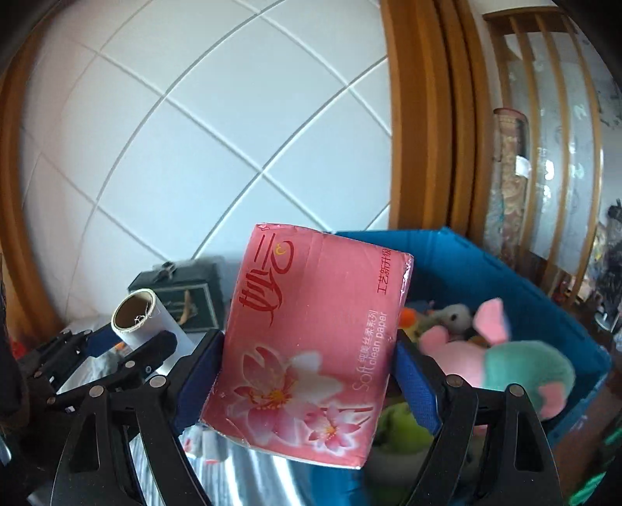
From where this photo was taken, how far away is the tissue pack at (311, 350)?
0.104 metres.

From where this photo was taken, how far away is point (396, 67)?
0.523 metres.

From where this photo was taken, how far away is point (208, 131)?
0.580 metres.

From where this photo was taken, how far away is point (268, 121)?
0.614 metres.

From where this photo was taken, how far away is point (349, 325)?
0.107 metres.

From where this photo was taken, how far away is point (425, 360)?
0.084 metres.

